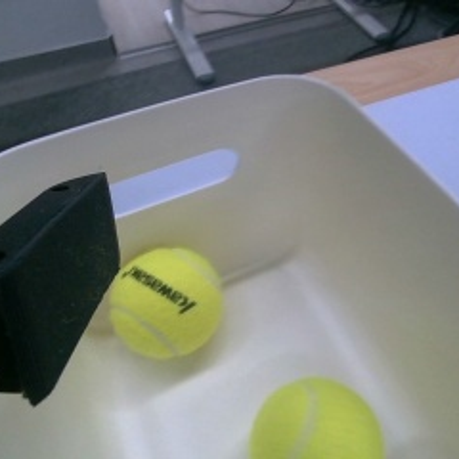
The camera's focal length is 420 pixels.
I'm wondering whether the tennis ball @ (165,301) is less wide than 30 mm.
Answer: No
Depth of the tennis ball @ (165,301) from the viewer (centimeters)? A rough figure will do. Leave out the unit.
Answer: 23
